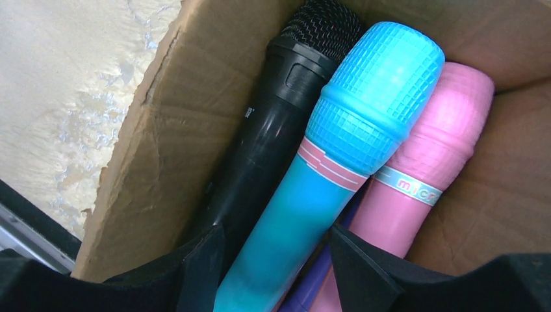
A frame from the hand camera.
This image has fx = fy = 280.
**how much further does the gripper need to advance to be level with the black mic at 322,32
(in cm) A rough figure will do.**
6cm

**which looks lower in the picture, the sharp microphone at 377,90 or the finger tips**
the finger tips

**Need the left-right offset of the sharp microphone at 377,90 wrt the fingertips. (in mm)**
right 42mm

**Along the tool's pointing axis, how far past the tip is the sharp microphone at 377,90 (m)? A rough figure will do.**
0.02m

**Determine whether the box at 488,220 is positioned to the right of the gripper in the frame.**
yes

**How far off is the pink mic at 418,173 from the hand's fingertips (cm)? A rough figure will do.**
8cm

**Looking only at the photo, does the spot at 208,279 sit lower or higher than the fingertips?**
lower

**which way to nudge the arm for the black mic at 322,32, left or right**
right

